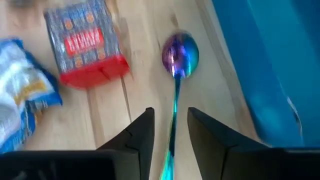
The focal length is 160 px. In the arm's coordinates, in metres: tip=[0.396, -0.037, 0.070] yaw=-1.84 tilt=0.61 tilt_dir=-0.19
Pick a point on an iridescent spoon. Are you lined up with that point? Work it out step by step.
Iridescent spoon: at (178, 52)
Where the gripper would land if lowered vertically: (172, 122)
Gap right in the picture ~ 0.008 m
Gap up in the picture ~ 0.076 m
Picture right, in the arm's axes = (cos(yaw), sin(yaw)) = (cos(-1.84), sin(-1.84)) = (-0.266, -0.964)
Picture up, in the arm's axes = (-sin(yaw), cos(yaw)) = (0.964, -0.266)
Move = gap right * picture right + gap up * picture up = 0.008 * (-0.266, -0.964) + 0.076 * (0.964, -0.266) = (0.071, -0.028) m
New position = tip + move = (0.396, -0.037) + (0.071, -0.028) = (0.467, -0.065) m
Distance to move = sqrt(0.071**2 + (-0.028)**2) = 0.076 m
Lined up (within 0.02 m)? 0.076 >= 0.02, so no
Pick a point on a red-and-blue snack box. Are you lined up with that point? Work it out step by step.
Red-and-blue snack box: at (85, 42)
Where the gripper would land if lowered vertically: (172, 122)
Gap right in the picture ~ -0.084 m
Gap up in the picture ~ 0.073 m
Picture right, in the arm's axes = (cos(yaw), sin(yaw)) = (cos(-1.84), sin(-1.84)) = (-0.266, -0.964)
Picture up, in the arm's axes = (-sin(yaw), cos(yaw)) = (0.964, -0.266)
Move = gap right * picture right + gap up * picture up = -0.084 * (-0.266, -0.964) + 0.073 * (0.964, -0.266) = (0.093, 0.062) m
New position = tip + move = (0.396, -0.037) + (0.093, 0.062) = (0.489, 0.025) m
Distance to move = sqrt(0.093**2 + 0.062**2) = 0.112 m
Lined up (within 0.02 m)? 0.112 >= 0.02, so no
